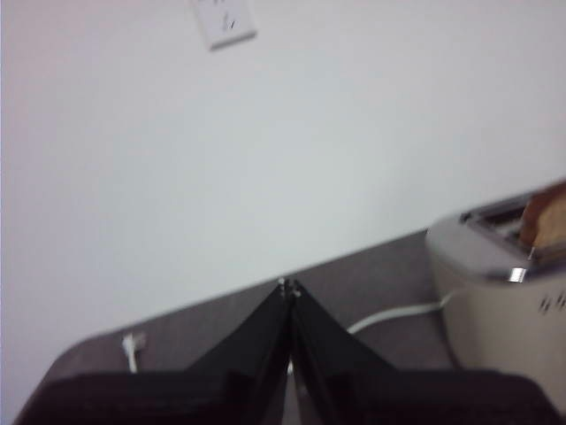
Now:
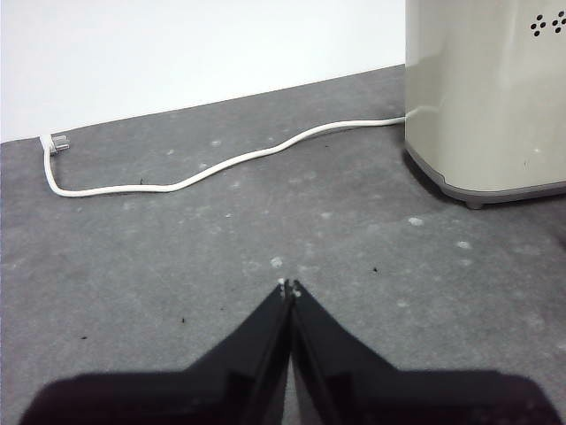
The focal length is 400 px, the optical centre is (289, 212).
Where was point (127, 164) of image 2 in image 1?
hidden
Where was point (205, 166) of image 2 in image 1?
hidden
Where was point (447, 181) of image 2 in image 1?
hidden
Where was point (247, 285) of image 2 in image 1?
out of view
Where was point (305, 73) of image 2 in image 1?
[341, 245]
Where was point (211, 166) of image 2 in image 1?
hidden
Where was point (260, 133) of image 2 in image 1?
hidden
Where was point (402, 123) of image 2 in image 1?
[439, 311]
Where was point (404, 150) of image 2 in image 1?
[448, 348]
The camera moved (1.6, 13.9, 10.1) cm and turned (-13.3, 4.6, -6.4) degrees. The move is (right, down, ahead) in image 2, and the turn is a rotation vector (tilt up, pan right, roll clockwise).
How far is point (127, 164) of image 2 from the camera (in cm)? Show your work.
Same point in image 1: hidden, so can't triangulate
Depth: about 55.4 cm
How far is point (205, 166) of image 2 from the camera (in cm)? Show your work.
Same point in image 1: hidden, so can't triangulate
Depth: about 50.9 cm
